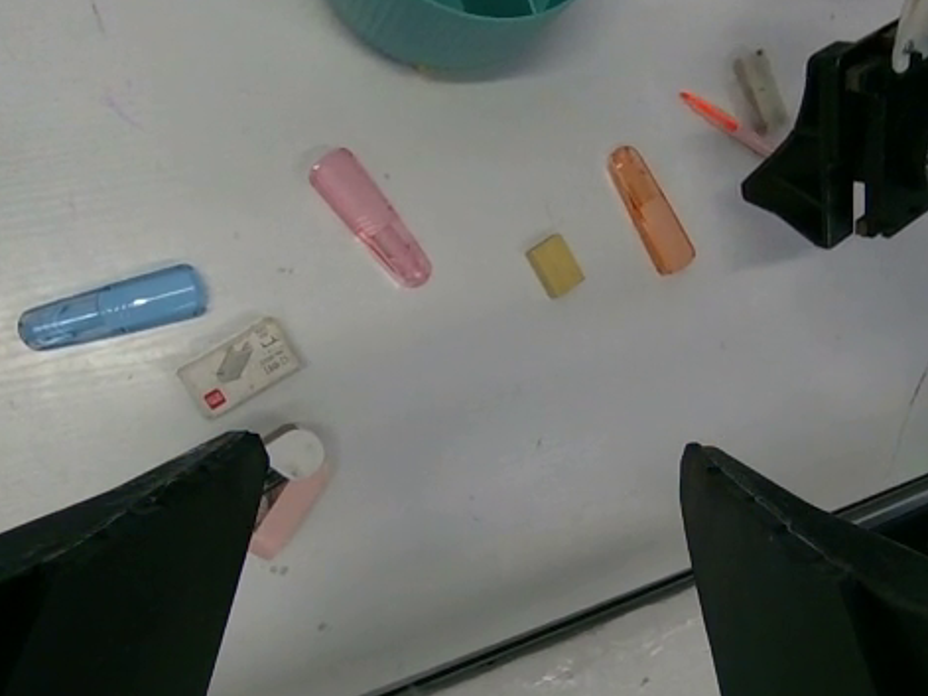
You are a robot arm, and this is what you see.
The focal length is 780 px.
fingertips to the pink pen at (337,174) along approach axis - 25.9 cm.
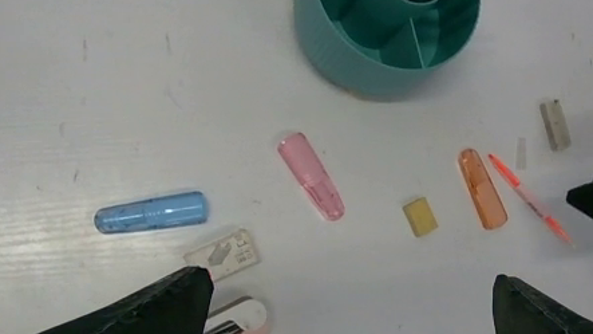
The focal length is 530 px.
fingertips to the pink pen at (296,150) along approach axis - 26.3 cm.
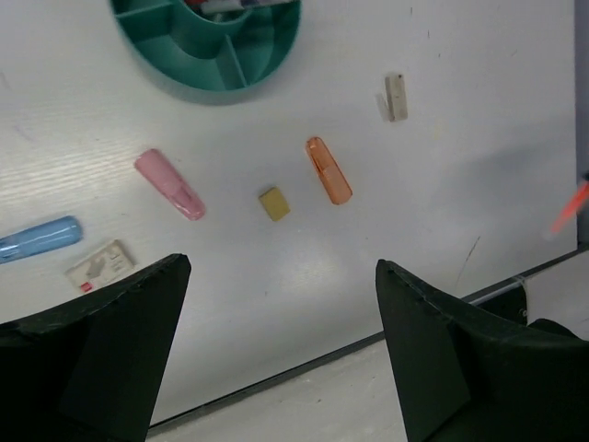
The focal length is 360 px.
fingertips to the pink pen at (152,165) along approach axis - 18.8 cm.
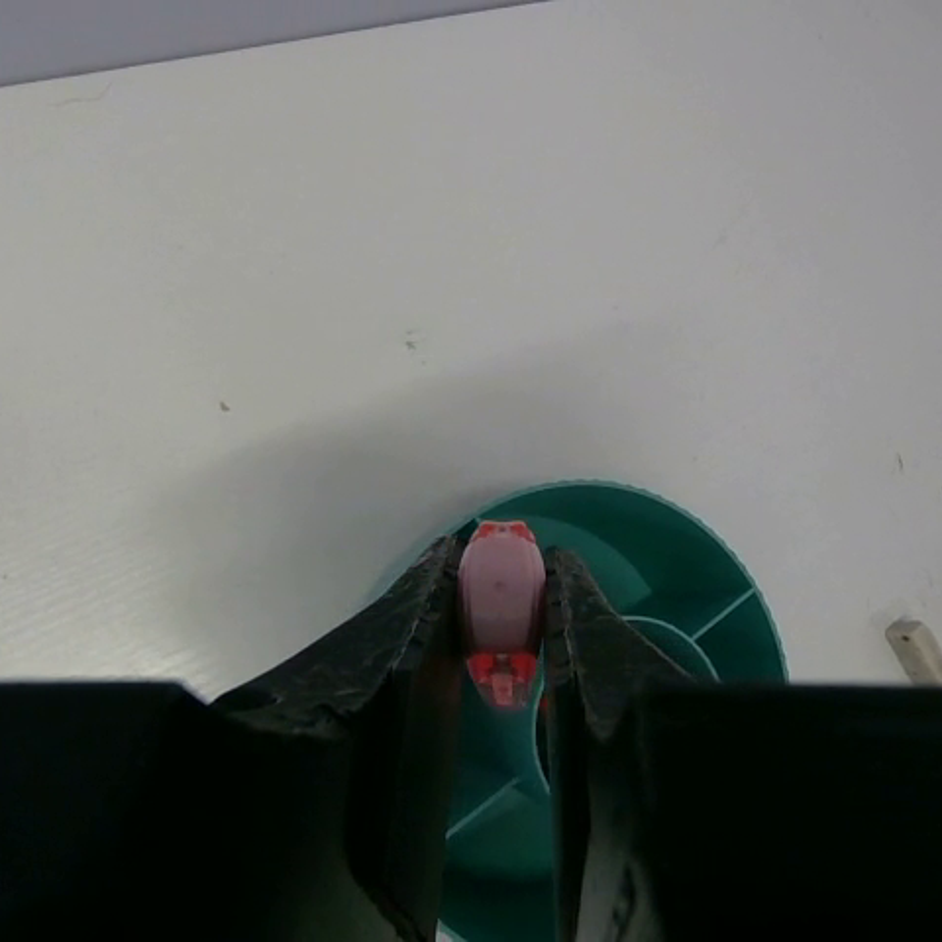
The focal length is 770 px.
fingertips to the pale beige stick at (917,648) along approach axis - 10.2 cm.
